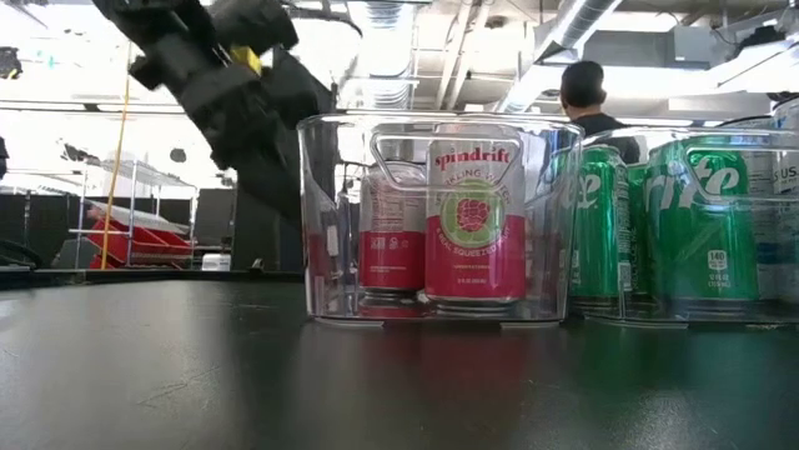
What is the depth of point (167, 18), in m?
0.372
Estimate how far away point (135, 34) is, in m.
0.367
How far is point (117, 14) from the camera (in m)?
0.364
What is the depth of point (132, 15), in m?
0.361
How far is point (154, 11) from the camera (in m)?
0.368
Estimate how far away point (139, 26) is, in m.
0.367
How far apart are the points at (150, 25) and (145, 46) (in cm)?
2.8
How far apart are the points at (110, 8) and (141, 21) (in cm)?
2.8
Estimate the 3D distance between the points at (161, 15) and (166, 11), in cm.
0.6
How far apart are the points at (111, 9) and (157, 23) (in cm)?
4.0
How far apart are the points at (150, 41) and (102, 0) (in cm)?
4.7
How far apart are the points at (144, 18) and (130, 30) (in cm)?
1.7
